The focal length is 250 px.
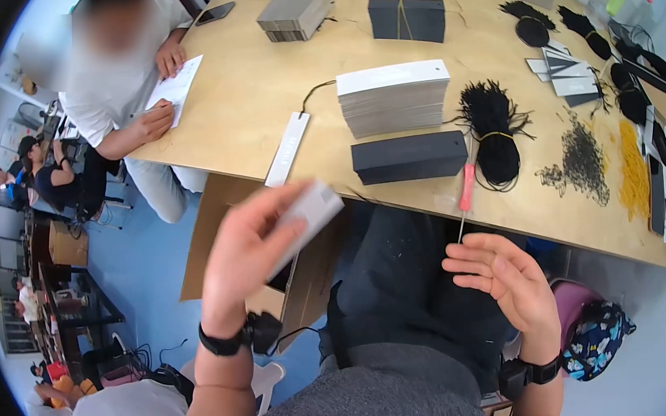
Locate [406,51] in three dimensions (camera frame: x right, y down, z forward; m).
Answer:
(0.120, -0.272, 0.362)

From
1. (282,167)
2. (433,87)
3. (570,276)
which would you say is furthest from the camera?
(570,276)

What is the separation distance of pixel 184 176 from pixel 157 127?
1.219 feet

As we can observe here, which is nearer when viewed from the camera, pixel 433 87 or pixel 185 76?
pixel 433 87

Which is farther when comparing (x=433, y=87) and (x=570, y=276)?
(x=570, y=276)

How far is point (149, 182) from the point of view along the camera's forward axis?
2.673 feet

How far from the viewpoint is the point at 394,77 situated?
0.24 metres

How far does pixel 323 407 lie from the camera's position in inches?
7.98

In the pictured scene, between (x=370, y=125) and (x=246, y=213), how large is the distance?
0.630 ft

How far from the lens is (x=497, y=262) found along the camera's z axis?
7.87 inches

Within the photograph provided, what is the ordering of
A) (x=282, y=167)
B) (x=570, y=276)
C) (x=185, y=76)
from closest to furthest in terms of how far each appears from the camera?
(x=282, y=167) → (x=185, y=76) → (x=570, y=276)

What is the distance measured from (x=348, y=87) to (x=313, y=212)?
0.461 feet

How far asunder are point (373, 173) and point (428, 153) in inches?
3.05

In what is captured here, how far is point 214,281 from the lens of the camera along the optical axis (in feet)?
0.66

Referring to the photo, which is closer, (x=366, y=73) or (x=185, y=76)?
(x=366, y=73)

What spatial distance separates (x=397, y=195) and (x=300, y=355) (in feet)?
3.29

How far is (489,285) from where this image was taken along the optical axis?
25.0 cm

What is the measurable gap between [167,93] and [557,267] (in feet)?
4.79

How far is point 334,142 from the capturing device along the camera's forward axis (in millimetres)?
356

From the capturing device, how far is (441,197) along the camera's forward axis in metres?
0.31

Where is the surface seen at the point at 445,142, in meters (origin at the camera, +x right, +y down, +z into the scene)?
(0.118, -0.070, 0.243)

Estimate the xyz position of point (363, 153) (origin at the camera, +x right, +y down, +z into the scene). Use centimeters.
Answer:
(3.2, -5.8, 26.4)

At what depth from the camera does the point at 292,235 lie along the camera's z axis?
0.785 ft
